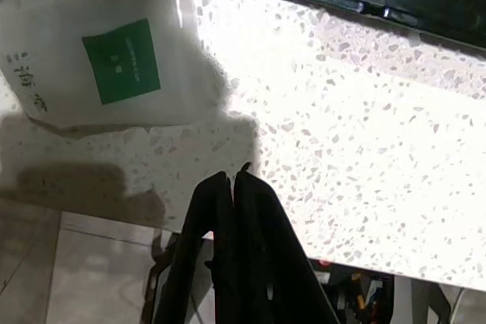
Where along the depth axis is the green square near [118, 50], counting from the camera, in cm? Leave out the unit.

20.1

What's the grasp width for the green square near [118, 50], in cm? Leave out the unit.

2.6

